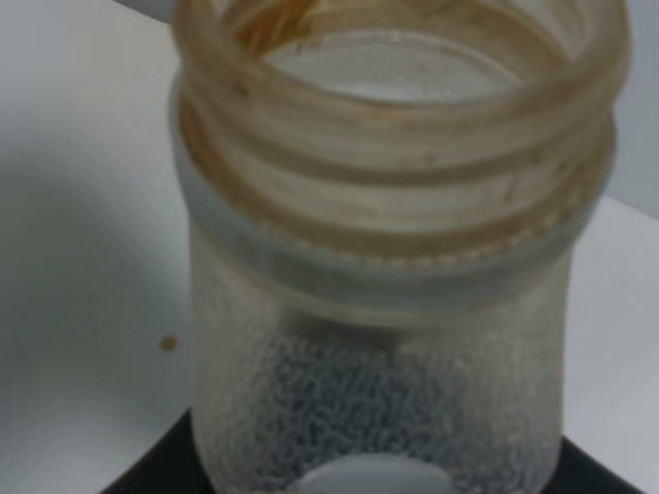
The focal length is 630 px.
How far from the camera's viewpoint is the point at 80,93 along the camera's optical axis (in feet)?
0.957

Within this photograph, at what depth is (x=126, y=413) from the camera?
0.237 meters

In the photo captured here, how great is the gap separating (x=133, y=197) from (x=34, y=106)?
60 millimetres

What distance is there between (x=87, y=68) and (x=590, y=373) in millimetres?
288

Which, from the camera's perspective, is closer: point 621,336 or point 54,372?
point 54,372

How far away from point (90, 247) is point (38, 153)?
0.049m

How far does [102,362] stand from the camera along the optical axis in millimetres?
242

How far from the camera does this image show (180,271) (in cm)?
27.0

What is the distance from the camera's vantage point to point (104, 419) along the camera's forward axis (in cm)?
23.4

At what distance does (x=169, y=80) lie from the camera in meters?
0.311

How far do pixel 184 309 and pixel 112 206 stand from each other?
5.6 centimetres

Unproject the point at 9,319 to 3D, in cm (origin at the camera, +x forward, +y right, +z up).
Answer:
(23.8, -12.1, -2.7)

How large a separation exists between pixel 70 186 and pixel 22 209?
2.1 cm

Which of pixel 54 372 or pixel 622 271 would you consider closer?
pixel 54 372

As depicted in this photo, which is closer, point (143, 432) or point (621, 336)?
point (143, 432)

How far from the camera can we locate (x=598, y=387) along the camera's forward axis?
0.318 m

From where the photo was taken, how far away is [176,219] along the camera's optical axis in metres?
0.280

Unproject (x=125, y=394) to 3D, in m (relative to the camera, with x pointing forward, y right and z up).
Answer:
(0.240, -0.078, -0.056)

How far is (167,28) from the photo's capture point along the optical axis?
0.326 meters

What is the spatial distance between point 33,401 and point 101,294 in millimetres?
47

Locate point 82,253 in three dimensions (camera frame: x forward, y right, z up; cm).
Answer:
(25.9, -10.2, -0.2)
